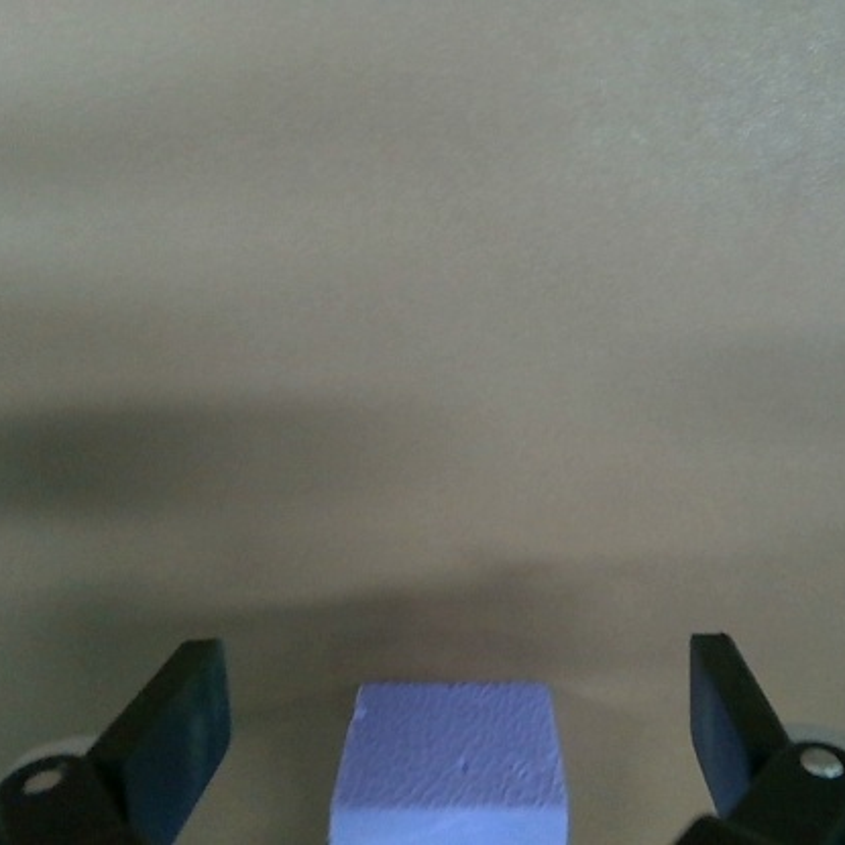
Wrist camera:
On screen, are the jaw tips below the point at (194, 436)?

Yes

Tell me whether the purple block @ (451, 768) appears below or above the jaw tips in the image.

Below

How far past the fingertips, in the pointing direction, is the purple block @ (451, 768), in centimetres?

3.9 cm

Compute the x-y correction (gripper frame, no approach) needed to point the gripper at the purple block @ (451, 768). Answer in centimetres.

0.6 cm to the left; 5.4 cm down

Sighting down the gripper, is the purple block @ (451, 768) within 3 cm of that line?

No

